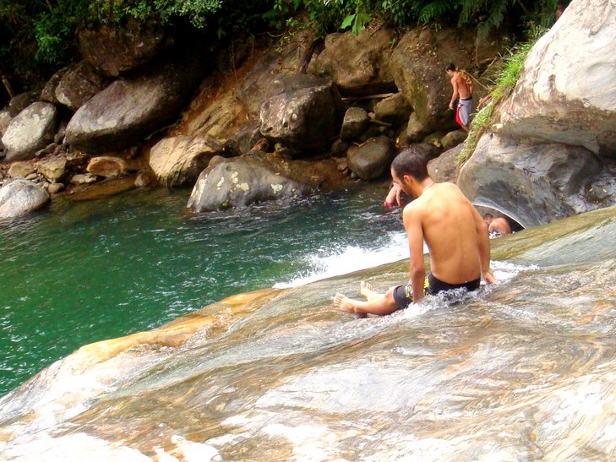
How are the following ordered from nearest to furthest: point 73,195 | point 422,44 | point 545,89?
1. point 545,89
2. point 422,44
3. point 73,195

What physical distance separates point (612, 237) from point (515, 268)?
870 millimetres

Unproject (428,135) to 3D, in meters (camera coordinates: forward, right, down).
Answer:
(15.37, 2.60, -2.05)

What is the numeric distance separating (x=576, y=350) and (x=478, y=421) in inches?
35.5

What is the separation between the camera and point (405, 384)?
4.04 metres

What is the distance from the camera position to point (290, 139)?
16131 mm

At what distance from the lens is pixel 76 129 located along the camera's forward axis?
64.5ft

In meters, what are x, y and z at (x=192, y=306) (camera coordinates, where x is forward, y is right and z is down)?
(10.50, -1.72, 1.12)

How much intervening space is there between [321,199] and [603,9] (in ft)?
24.2

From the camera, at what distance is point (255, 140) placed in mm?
17594

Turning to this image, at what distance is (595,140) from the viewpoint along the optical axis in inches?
350

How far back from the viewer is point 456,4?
15.0 metres

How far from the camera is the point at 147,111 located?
19.6 meters

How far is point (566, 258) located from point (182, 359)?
3.53m

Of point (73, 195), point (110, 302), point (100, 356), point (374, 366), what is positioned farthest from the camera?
point (73, 195)

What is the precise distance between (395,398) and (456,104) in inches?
453

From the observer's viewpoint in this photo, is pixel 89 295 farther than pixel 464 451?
Yes

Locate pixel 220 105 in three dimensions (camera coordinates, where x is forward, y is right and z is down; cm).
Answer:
(1973, -245, -350)

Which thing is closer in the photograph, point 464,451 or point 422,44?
point 464,451

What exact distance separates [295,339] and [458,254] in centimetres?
149

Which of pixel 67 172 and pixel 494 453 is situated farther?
pixel 67 172

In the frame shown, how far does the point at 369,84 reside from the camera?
16.9 metres

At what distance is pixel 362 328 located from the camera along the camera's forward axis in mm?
5681
